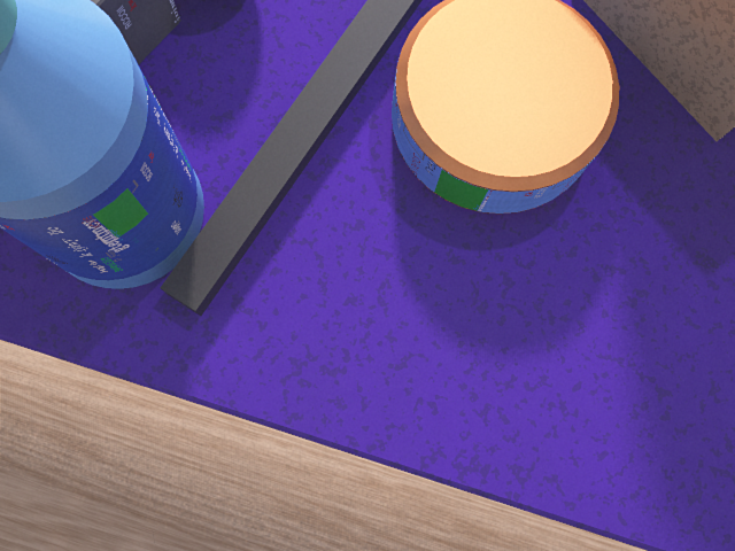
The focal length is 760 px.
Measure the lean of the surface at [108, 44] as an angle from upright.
33°

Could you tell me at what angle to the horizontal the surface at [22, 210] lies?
90°

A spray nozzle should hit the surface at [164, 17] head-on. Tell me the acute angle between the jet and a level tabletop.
0°

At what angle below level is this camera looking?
77°

